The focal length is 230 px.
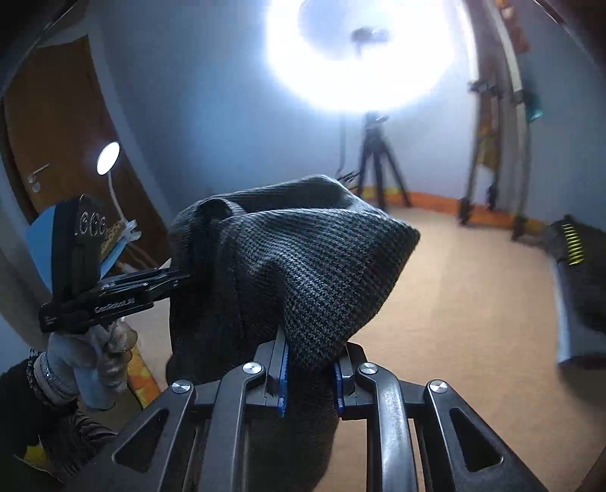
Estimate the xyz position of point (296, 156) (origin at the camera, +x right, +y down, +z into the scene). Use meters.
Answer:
(-0.028, -0.298, 0.613)

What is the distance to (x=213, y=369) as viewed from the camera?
0.13 meters

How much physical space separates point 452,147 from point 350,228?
17.21 inches

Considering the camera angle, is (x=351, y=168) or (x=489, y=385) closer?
(x=489, y=385)

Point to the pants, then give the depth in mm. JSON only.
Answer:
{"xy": [303, 265], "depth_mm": 101}

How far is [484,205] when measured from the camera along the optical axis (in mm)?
358

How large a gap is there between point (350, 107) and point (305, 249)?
0.48 meters

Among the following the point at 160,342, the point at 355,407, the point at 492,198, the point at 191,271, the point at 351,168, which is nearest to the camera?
the point at 355,407

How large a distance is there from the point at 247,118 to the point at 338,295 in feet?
2.34

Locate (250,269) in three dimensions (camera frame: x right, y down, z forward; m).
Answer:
(-0.028, 0.003, 0.117)

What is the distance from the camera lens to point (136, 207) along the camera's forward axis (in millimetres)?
1291

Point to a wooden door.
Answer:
(49, 125)

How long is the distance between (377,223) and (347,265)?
0.067ft

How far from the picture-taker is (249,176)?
788 mm

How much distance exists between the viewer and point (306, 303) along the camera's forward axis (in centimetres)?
9.3

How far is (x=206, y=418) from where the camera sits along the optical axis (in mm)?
62

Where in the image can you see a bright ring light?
(360, 49)

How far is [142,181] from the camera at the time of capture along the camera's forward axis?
1.29m

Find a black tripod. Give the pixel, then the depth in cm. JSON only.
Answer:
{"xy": [377, 170], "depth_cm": 36.7}

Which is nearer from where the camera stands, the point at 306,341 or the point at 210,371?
the point at 306,341

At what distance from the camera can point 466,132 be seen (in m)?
0.32
